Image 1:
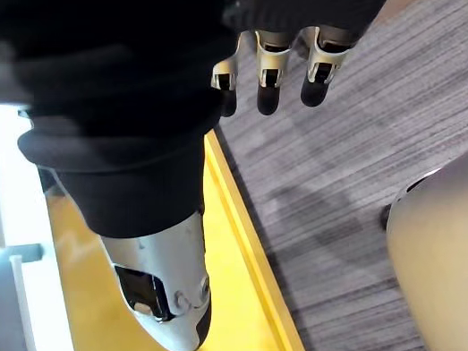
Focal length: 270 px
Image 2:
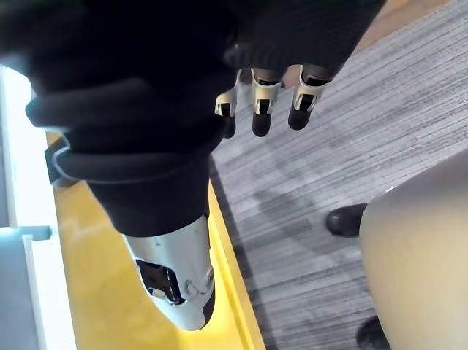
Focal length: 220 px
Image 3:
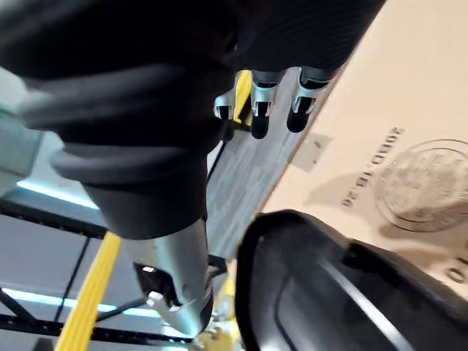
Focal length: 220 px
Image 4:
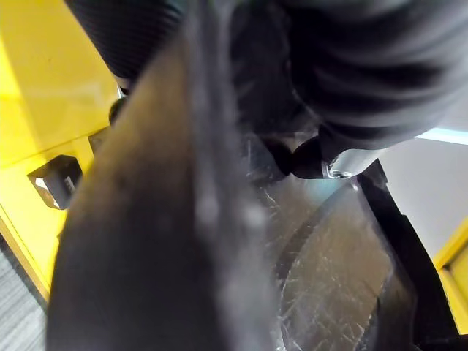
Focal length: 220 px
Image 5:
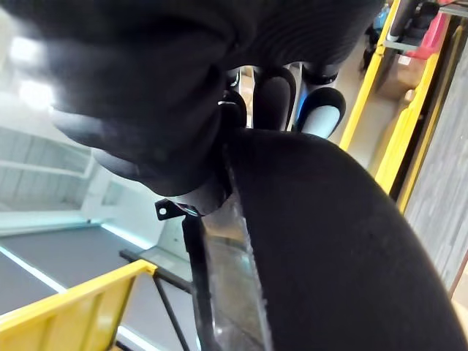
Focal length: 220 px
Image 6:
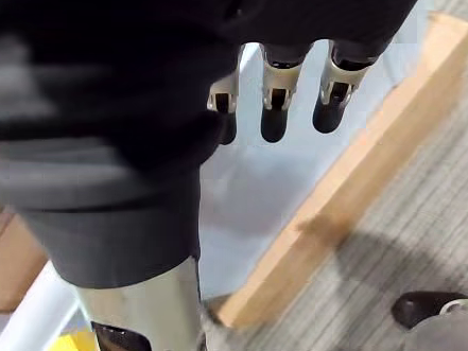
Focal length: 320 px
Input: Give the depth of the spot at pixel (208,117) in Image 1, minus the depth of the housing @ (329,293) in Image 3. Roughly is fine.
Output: -8 centimetres.
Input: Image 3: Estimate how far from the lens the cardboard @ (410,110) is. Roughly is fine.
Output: Approx. 16 centimetres.
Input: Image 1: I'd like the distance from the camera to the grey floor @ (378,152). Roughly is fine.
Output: Approx. 58 centimetres.
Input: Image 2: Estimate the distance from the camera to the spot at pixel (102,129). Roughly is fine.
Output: Approx. 5 centimetres.
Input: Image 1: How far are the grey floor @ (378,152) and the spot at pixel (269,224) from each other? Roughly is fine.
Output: Approx. 29 centimetres.
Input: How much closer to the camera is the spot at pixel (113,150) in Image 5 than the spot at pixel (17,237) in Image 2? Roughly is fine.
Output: 77 centimetres.
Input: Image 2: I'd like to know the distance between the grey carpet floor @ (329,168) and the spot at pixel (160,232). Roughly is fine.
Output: Approx. 59 centimetres.
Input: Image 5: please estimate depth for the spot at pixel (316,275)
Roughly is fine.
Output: Approx. 6 centimetres.
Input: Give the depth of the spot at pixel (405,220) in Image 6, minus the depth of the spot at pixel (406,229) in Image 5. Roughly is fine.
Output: 49 centimetres.
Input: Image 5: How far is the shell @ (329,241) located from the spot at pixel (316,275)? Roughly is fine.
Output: Approx. 1 centimetre.
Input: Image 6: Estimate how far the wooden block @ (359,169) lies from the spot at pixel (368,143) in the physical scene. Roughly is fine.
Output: Approx. 4 centimetres.
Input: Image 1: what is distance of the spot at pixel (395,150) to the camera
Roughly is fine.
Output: Approx. 57 centimetres.
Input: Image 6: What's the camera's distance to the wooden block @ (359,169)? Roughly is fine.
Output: Approx. 45 centimetres.
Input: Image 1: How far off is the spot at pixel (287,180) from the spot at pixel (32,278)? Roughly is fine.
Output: Approx. 90 centimetres.
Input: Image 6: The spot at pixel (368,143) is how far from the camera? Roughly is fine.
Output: Approx. 44 centimetres.
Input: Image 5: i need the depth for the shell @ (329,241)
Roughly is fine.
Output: Approx. 6 centimetres.
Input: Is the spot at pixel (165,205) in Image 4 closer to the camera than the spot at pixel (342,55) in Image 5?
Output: Yes.
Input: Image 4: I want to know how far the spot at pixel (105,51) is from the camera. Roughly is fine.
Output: Approx. 7 centimetres.
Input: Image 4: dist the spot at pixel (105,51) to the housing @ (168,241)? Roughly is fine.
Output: Approx. 6 centimetres.
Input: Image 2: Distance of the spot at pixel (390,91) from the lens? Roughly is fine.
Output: Approx. 56 centimetres.
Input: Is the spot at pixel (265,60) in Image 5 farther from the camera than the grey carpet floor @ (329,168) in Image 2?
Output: No.
